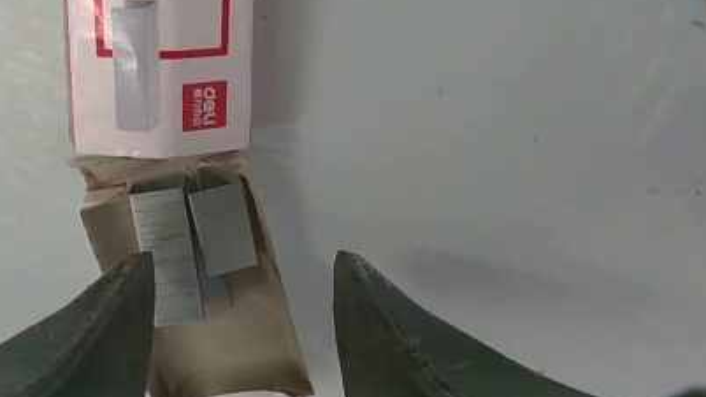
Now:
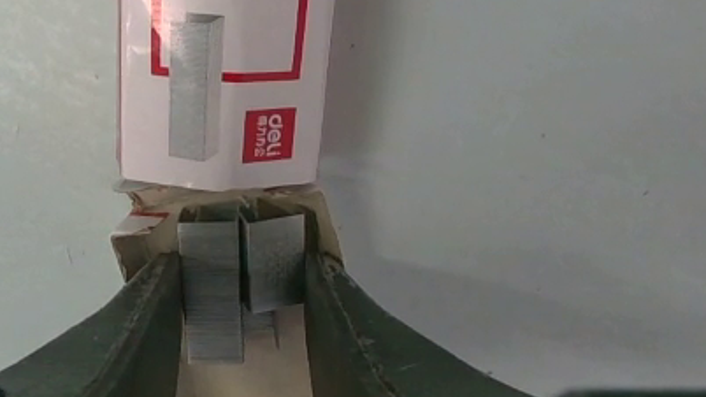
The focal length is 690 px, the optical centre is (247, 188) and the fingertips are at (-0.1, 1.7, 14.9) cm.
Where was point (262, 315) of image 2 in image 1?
[217, 278]
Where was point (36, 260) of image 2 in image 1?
out of view
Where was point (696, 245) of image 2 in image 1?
[583, 184]
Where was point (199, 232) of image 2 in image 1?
[150, 201]
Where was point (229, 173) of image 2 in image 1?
[171, 141]
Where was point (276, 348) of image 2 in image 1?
[230, 307]
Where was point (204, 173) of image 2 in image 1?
[149, 142]
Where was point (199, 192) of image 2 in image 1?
[146, 163]
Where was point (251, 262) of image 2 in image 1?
[200, 229]
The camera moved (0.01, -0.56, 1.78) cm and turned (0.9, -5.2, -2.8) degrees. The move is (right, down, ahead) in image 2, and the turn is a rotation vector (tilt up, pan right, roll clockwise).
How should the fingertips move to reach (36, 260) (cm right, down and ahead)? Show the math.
Same point in image 1: out of view, so can't triangulate
Depth ≈ 15.4 cm
Right of the camera = (x - centre x) · depth / focal length = (36 - 247) · 15.4 / 690 = -4.7 cm
Down from the camera = (y - centre y) · depth / focal length = (260 - 188) · 15.4 / 690 = 1.6 cm
From the fingertips = (right, down, depth) - fingertips = (-4.7, 1.6, 15.4) - (-0.1, 1.7, 14.9) = (-4.6, -0.1, 0.5) cm
Between the fingers? maybe
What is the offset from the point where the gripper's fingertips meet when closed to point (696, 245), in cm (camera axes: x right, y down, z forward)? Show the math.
Same point in image 1: (583, 184)
Lens distortion: too large to triangulate
Depth ≈ 14.9 cm
Right of the camera = (x - centre x) · depth / focal length = (696 - 247) · 14.9 / 690 = 9.7 cm
Down from the camera = (y - centre y) · depth / focal length = (245 - 188) · 14.9 / 690 = 1.2 cm
From the fingertips = (right, down, depth) - fingertips = (9.7, 1.2, 14.9) - (-0.1, 1.7, 14.9) = (9.8, -0.5, 0.0) cm
Between the fingers? no
